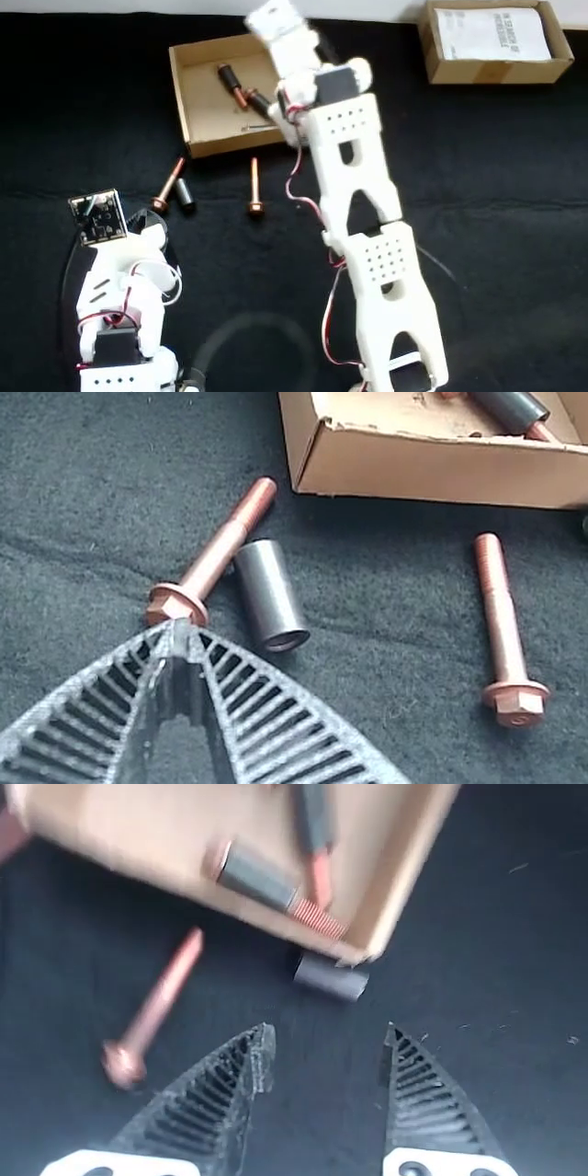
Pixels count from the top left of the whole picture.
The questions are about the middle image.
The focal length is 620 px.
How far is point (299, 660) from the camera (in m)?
0.213
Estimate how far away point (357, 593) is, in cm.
23.4
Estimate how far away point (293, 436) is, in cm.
27.3
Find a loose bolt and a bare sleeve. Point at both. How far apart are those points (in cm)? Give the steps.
Loose bolt: pixel (217, 555), depth ≈ 23.1 cm
Bare sleeve: pixel (272, 595), depth ≈ 21.5 cm
Difference in the image plane ≈ 2.4 cm
Depth difference = 23.1 - 21.5 = 1.6 cm
Distance = √(difference in the image plane² + depth difference²) = √(2.4² + 1.6²) = 2.9 cm
